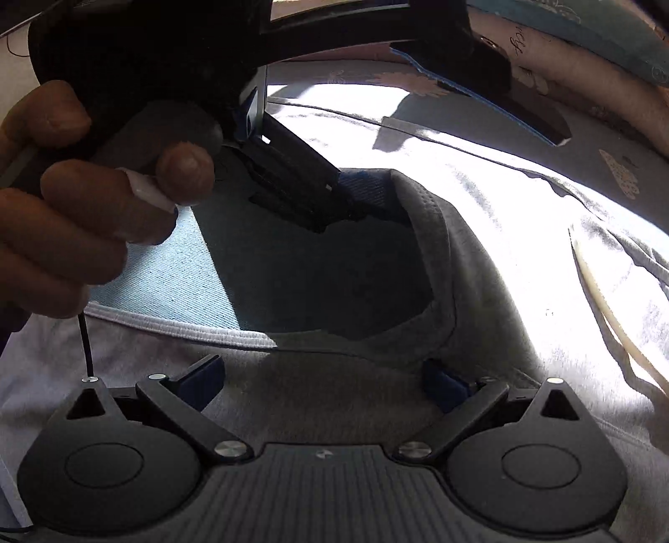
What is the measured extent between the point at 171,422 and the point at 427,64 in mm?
112

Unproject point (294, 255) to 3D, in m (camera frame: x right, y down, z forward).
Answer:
(-0.026, -0.022, 0.222)

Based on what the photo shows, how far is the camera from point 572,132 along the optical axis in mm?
365

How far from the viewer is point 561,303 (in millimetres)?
178

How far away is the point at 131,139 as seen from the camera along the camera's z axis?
61mm

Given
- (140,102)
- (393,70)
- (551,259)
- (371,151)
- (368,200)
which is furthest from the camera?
(393,70)

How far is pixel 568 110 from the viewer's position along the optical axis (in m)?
0.440

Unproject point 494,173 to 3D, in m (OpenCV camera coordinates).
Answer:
(0.167, -0.114, 0.270)

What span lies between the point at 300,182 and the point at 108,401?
0.105 m

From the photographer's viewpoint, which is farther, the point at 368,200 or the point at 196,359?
the point at 196,359

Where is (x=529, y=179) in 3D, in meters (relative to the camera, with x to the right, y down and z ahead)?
(0.203, -0.108, 0.258)

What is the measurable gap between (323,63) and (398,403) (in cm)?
73.4

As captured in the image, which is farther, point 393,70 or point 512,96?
point 393,70

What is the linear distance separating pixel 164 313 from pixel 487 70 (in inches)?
9.25

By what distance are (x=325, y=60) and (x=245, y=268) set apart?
667 mm

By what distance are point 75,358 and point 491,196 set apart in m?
0.384

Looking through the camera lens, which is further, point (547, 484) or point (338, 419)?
point (338, 419)

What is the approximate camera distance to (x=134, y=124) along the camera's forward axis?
6.1cm

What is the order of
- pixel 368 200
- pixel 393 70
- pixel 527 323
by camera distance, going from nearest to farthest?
pixel 368 200 → pixel 527 323 → pixel 393 70

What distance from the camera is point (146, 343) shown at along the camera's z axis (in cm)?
19.2

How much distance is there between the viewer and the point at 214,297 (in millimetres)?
215

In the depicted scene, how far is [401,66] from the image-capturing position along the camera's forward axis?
55.9 cm

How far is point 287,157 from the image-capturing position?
117 mm
